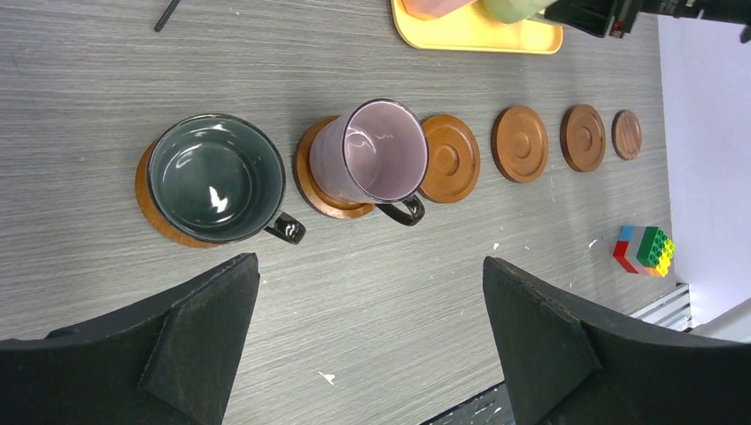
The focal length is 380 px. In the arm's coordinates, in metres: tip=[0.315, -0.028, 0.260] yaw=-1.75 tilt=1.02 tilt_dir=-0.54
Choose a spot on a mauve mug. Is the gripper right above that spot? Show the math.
Mauve mug: at (368, 150)
Going straight down, the gripper lands at: (245, 244)
Offset right in the image ≈ 0.122 m
Offset up in the image ≈ 0.100 m
Image right, in the arm's axes = (cos(yaw), sin(yaw)) = (cos(-1.75), sin(-1.75)) = (-0.178, -0.984)
Image up, in the arm's axes = (-sin(yaw), cos(yaw)) = (0.984, -0.178)
Move = offset right × image right + offset up × image up = 0.122 × (-0.178, -0.984) + 0.100 × (0.984, -0.178) = (0.077, -0.138) m
Target = tip + move = (0.315, -0.028) + (0.077, -0.138) = (0.392, -0.166) m
Distance to move = √(0.077² + (-0.138)²) = 0.158 m
Lined up (within 0.02 m)? 0.158 ≥ 0.02, so no
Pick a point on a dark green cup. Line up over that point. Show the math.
Dark green cup: at (214, 173)
Going straight down, the gripper lands at: (245, 244)
Offset right in the image ≈ -0.031 m
Offset up in the image ≈ 0.064 m
Image right, in the arm's axes = (cos(yaw), sin(yaw)) = (cos(-1.75), sin(-1.75)) = (-0.178, -0.984)
Image up, in the arm's axes = (-sin(yaw), cos(yaw)) = (0.984, -0.178)
Move = offset right × image right + offset up × image up = -0.031 × (-0.178, -0.984) + 0.064 × (0.984, -0.178) = (0.068, 0.019) m
Target = tip + move = (0.315, -0.028) + (0.068, 0.019) = (0.383, -0.009) m
Distance to move = √(0.068² + 0.019²) = 0.071 m
Lined up before moving (within 0.02 m)? 0.071 ≥ 0.02, so no
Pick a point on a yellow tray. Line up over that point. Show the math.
Yellow tray: at (462, 31)
Going straight down, the gripper lands at: (245, 244)
Offset right in the image ≈ 0.264 m
Offset up in the image ≈ 0.274 m
Image right, in the arm's axes = (cos(yaw), sin(yaw)) = (cos(-1.75), sin(-1.75)) = (-0.178, -0.984)
Image up, in the arm's axes = (-sin(yaw), cos(yaw)) = (0.984, -0.178)
Move = offset right × image right + offset up × image up = 0.264 × (-0.178, -0.984) + 0.274 × (0.984, -0.178) = (0.223, -0.309) m
Target = tip + move = (0.315, -0.028) + (0.223, -0.309) = (0.538, -0.337) m
Distance to move = √(0.223² + (-0.309)²) = 0.381 m
Lined up before moving (within 0.02 m)? 0.381 ≥ 0.02, so no
